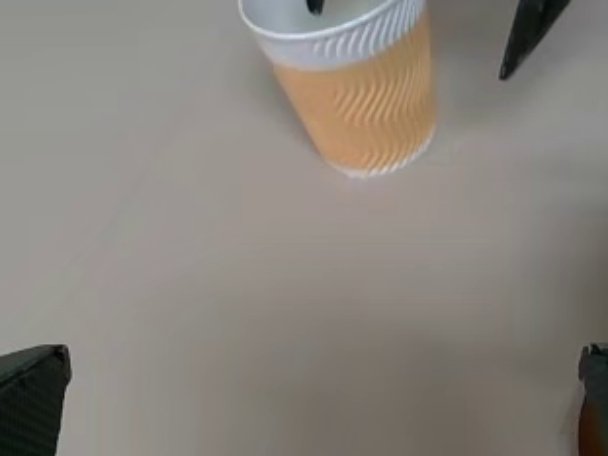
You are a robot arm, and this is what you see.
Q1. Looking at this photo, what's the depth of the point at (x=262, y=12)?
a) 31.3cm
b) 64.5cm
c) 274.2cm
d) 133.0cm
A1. a) 31.3cm

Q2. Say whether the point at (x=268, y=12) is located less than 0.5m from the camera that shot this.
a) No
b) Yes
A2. b) Yes

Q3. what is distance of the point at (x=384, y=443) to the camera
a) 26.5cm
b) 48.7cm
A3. a) 26.5cm

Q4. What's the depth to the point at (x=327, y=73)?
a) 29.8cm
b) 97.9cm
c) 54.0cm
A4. a) 29.8cm

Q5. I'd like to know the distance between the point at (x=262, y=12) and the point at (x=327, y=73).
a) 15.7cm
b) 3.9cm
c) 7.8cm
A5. b) 3.9cm

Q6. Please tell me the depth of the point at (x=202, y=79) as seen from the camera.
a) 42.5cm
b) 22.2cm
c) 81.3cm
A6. a) 42.5cm

